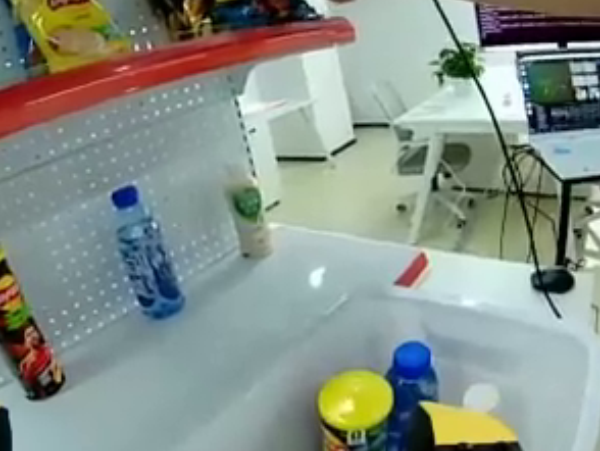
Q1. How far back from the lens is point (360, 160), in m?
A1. 4.413 meters.

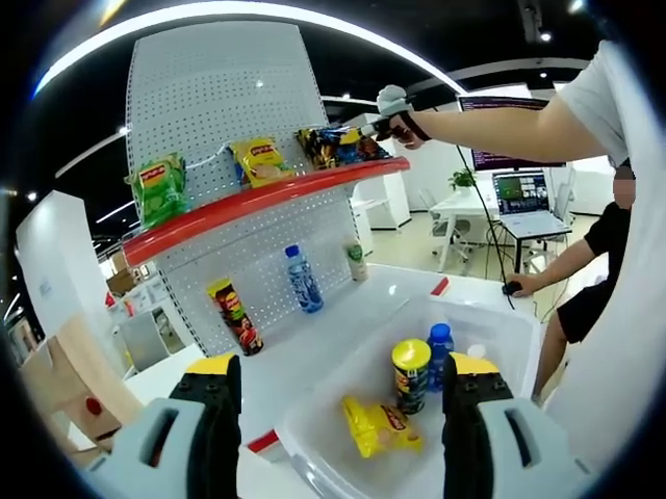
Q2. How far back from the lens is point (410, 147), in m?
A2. 0.479 meters.

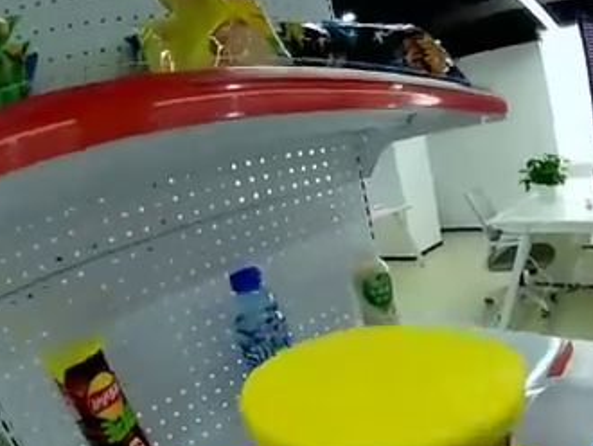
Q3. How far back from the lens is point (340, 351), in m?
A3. 0.099 meters.

